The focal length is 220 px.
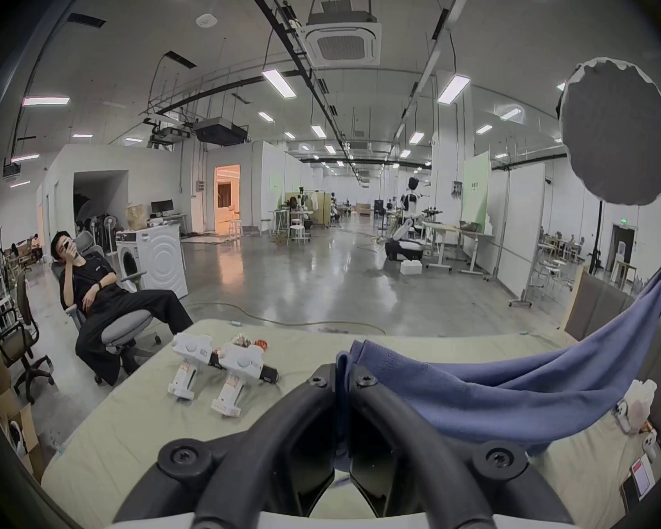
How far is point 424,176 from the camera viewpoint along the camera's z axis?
6203 mm

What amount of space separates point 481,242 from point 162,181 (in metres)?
8.459

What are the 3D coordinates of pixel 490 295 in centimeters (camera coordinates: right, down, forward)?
(206.9, 39.2, 235.4)

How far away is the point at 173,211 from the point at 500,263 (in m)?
8.463

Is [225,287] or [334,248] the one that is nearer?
[225,287]

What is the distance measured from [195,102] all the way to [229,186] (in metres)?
3.074

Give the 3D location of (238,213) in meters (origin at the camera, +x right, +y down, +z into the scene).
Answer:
(-3.012, -1.645, 6.736)

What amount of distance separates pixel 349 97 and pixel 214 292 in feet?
21.575

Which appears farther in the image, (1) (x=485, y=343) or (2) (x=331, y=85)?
(2) (x=331, y=85)

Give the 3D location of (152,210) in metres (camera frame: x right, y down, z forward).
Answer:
(-5.160, -1.583, 4.991)

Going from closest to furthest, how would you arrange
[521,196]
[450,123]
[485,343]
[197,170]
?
1. [485,343]
2. [521,196]
3. [450,123]
4. [197,170]

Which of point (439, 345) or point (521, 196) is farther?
point (521, 196)

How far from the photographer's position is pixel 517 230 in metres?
2.236

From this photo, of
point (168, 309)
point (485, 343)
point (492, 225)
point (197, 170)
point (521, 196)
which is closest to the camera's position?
point (485, 343)

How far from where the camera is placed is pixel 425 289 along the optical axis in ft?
8.528

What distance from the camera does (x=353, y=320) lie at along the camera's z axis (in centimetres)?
189.6

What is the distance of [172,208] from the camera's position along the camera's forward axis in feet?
18.315

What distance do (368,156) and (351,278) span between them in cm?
561.6

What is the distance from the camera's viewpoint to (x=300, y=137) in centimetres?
688.1

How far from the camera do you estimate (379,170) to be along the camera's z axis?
6526mm

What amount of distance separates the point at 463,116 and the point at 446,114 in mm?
493

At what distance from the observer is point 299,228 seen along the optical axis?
17.017 feet

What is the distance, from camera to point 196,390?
53.8 cm
